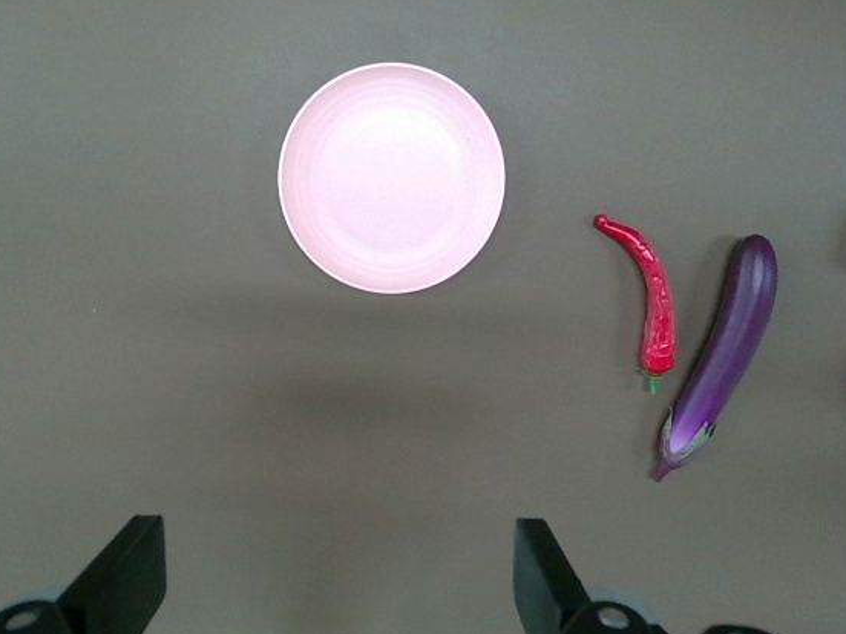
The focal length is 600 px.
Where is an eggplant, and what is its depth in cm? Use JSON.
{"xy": [747, 299], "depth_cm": 52.7}
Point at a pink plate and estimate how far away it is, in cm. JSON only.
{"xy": [393, 158], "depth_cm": 53.0}
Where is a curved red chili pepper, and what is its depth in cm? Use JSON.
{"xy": [658, 352], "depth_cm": 54.7}
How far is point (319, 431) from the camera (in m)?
0.591
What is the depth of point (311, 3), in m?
0.512
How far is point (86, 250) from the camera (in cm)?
55.8
